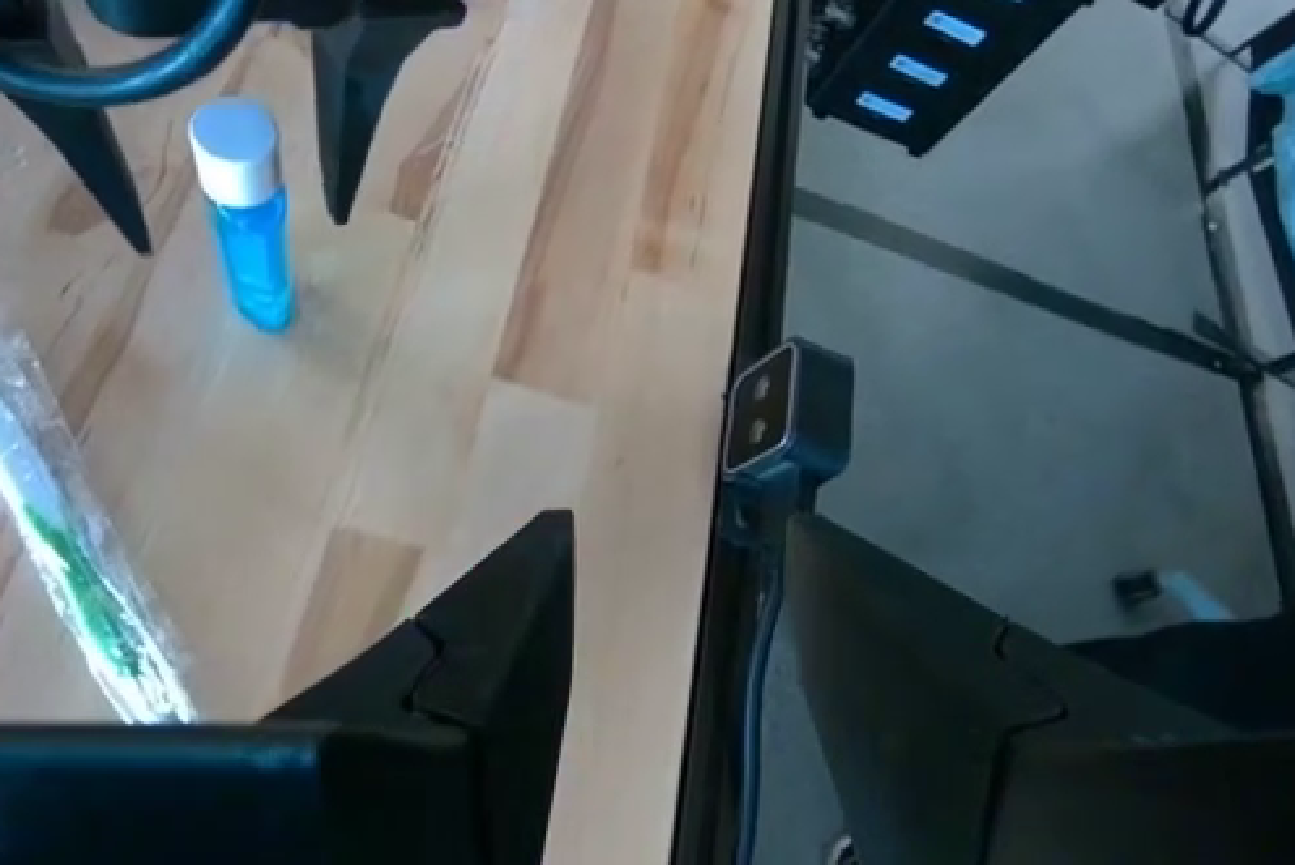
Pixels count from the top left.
which way should the small blue bottle seen at <231, 129> move sideways to be horizontally centered in the image? one word please.

Right

Estimate the width of the small blue bottle seen at <231, 129>: is it below 4.2 centimetres? Yes or no?

Yes

